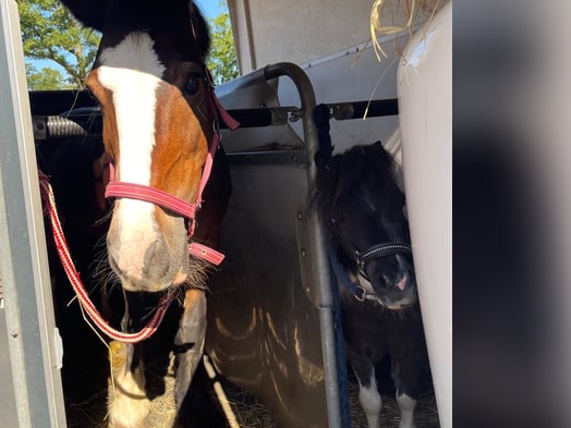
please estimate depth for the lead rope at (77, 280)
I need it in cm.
Approximately 159.6 cm.
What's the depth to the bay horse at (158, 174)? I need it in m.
1.652 m.
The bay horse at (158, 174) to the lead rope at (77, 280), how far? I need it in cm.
The distance is about 36.2 cm.
